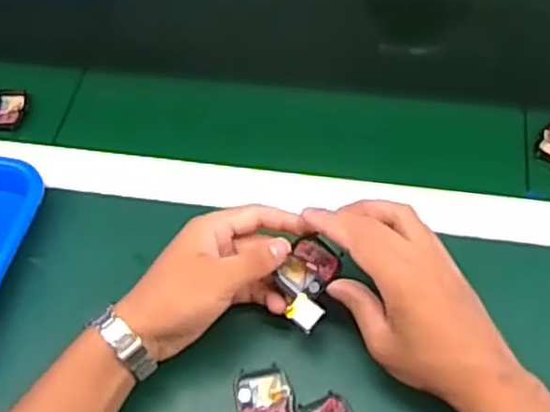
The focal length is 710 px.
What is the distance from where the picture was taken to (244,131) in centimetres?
88.8

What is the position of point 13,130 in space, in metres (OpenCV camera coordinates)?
(-0.230, -0.066, 0.628)

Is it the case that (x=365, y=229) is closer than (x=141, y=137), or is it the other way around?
(x=365, y=229)

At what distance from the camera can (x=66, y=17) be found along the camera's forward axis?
3.886 ft

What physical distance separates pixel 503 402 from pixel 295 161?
528 mm

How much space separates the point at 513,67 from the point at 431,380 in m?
0.928

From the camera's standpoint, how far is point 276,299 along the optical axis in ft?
1.628

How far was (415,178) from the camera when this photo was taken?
886 millimetres

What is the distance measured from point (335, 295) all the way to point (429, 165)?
0.442 metres

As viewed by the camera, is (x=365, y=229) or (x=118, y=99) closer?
(x=365, y=229)

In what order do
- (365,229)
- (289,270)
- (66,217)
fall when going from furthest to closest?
1. (66,217)
2. (289,270)
3. (365,229)

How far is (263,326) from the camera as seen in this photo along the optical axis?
0.520 m

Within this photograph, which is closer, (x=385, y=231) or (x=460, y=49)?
(x=385, y=231)

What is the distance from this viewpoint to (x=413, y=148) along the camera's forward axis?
2.881 feet

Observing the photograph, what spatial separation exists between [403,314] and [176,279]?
145 mm

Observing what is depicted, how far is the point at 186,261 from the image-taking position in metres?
0.465

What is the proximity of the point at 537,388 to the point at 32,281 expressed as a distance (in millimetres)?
369

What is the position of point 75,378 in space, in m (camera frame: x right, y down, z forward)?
(-0.123, 0.106, 0.441)

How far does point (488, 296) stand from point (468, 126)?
1.230 ft

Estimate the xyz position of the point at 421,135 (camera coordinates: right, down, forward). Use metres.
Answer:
(0.180, -0.086, 0.872)

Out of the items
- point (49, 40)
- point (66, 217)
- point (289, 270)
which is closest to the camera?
point (289, 270)

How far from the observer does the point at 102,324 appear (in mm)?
451

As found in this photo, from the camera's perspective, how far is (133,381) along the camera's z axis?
0.462 metres
